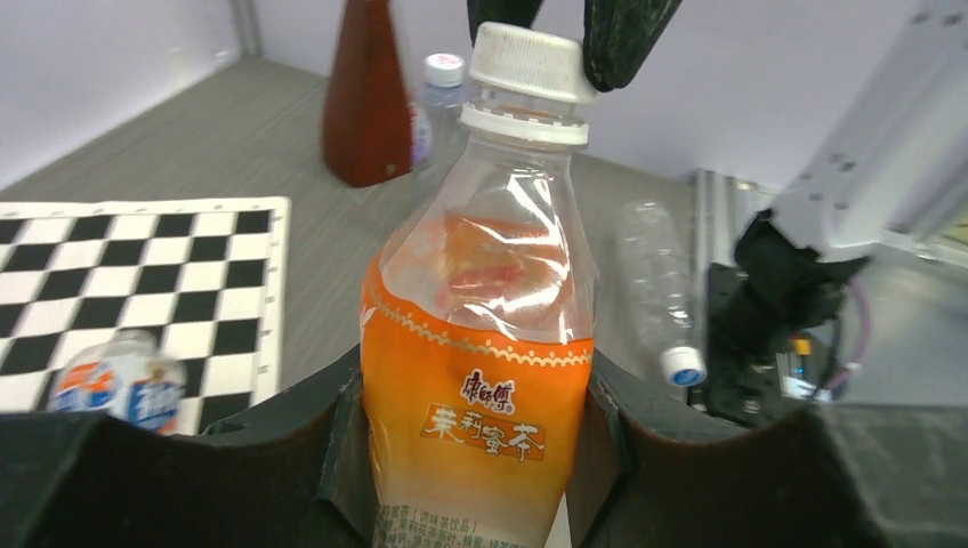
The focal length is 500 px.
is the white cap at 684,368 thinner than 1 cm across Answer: No.
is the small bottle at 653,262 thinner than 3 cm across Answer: No.
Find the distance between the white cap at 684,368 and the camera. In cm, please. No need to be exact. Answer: 41 cm.
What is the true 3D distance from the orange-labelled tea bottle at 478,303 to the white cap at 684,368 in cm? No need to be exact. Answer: 36 cm.
